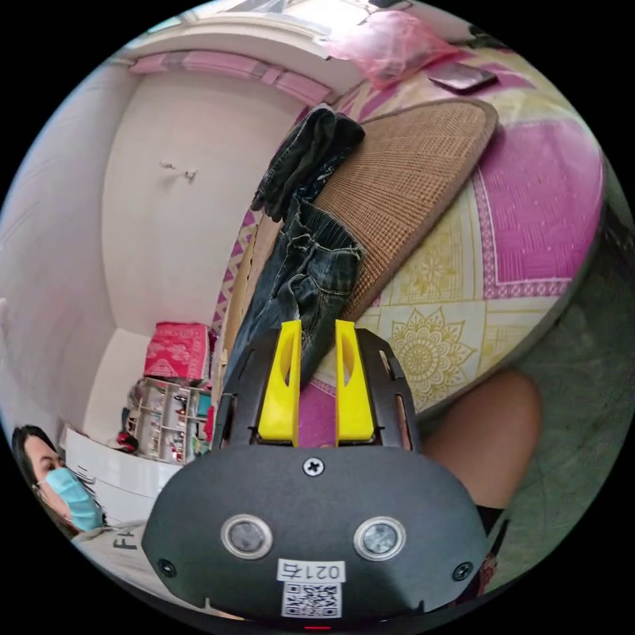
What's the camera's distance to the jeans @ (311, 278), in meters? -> 0.299
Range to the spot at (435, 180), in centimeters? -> 15.3
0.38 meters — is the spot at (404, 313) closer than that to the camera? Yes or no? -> yes
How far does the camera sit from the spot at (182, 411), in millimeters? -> 2178
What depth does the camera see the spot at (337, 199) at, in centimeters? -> 35.4
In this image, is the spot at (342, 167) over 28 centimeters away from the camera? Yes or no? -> yes
